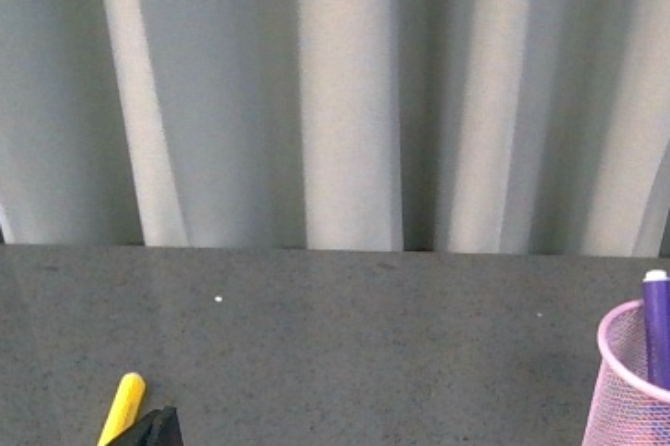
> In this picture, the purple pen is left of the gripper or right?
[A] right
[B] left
A
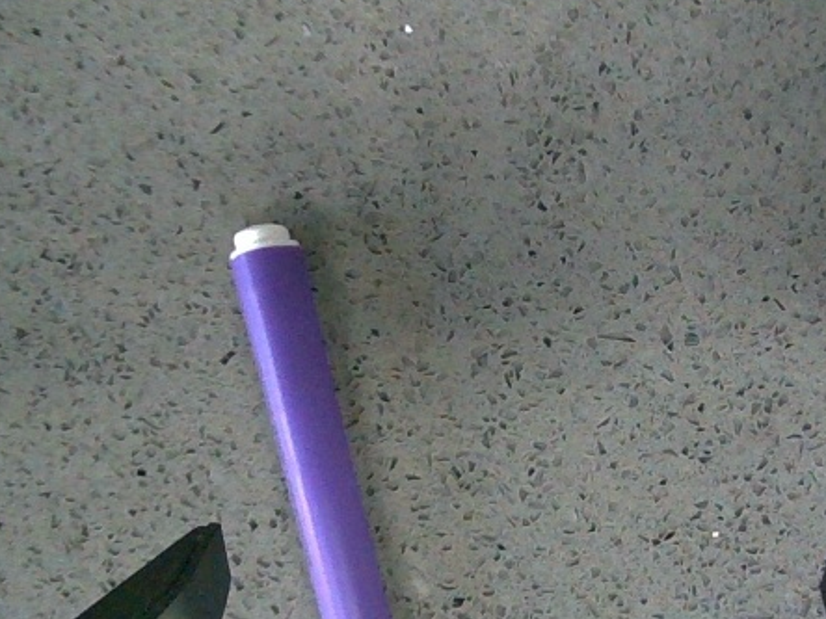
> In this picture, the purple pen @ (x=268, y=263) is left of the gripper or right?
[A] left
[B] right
A
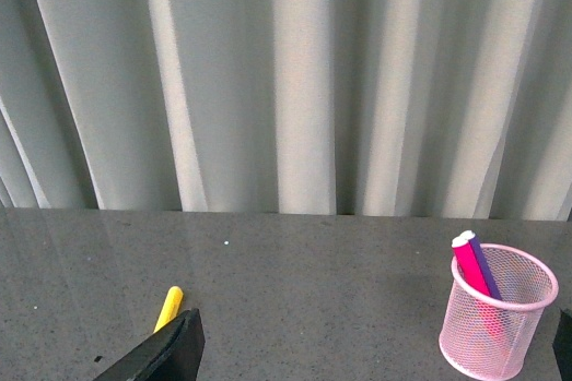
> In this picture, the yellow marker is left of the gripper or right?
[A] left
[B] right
A
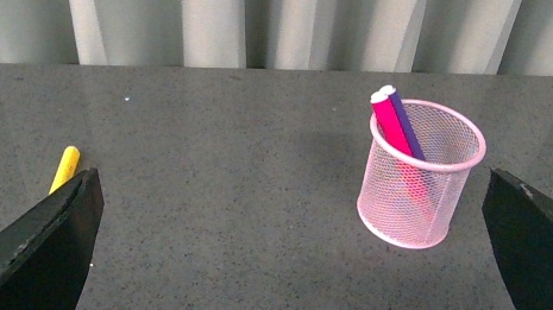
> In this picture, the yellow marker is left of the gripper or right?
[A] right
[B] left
B
